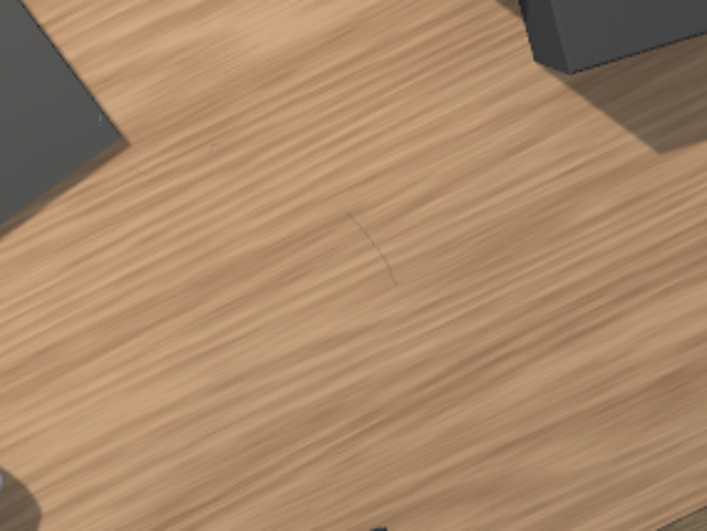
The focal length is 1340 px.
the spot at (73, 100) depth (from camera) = 0.37 m.
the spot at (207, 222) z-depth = 0.39 m.
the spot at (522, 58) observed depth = 0.39 m.
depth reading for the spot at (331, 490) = 0.41 m.
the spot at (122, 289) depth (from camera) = 0.39 m.
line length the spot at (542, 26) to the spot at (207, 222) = 0.11 m.
